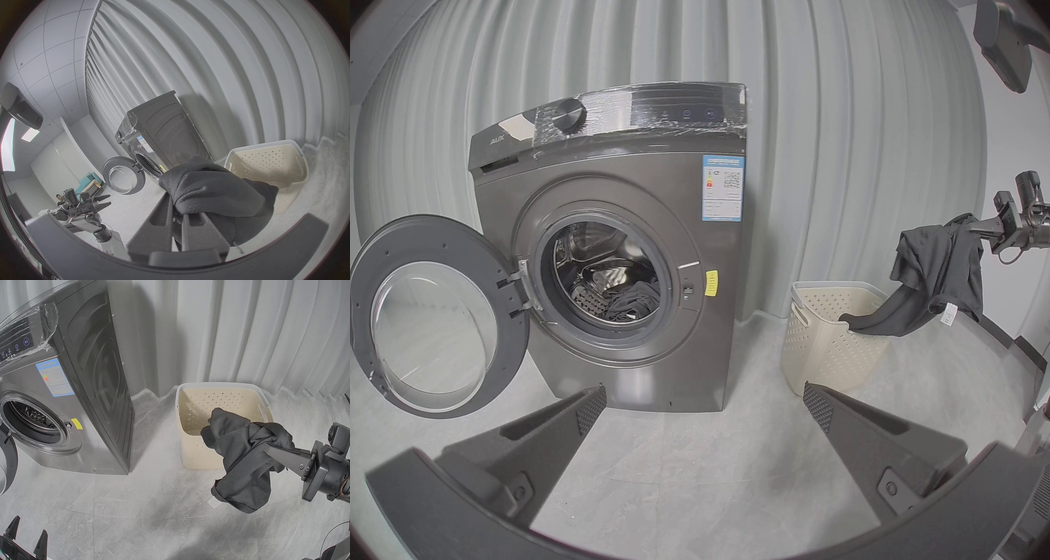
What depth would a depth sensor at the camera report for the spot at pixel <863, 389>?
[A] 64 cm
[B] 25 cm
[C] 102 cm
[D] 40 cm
[A] 64 cm
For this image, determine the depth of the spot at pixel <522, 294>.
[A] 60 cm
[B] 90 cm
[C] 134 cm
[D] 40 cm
[D] 40 cm
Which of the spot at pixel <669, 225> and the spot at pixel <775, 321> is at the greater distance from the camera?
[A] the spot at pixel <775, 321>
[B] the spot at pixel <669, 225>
[A] the spot at pixel <775, 321>
